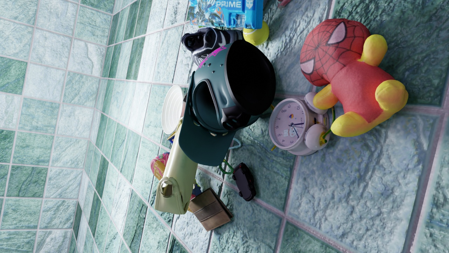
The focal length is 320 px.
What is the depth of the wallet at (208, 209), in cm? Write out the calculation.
Endpoints: (198, 195), (221, 225)
Actual size: about 10.2 cm
Apparent size = sqrt((221 - 198)^2 + (225 - 195)^2) = 38 px
Distance = focal length * actual size / apparent size = 320 * 10.2 / 38 = 85.9 cm
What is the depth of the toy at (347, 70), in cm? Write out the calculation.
Endpoints: (325, 20), (371, 129)
Actual size: about 19.8 cm
Apparent size = sqrt((371 - 325)^2 + (129 - 20)^2) = 118 px
Distance = focal length * actual size / apparent size = 320 * 19.8 / 118 = 53.7 cm
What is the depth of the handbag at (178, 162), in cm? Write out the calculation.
Endpoints: (181, 119), (158, 210)
Actual size: about 24.2 cm
Apparent size = sqrt((181 - 158)^2 + (210 - 119)^2) = 94 px
Distance = focal length * actual size / apparent size = 320 * 24.2 / 94 = 82.4 cm
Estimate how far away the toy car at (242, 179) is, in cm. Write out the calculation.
Endpoints: (238, 164), (251, 199)
Actual size: about 9.0 cm
Apparent size = sqrt((251 - 238)^2 + (199 - 164)^2) = 37 px
Distance = focal length * actual size / apparent size = 320 * 9.0 / 37 = 77.8 cm
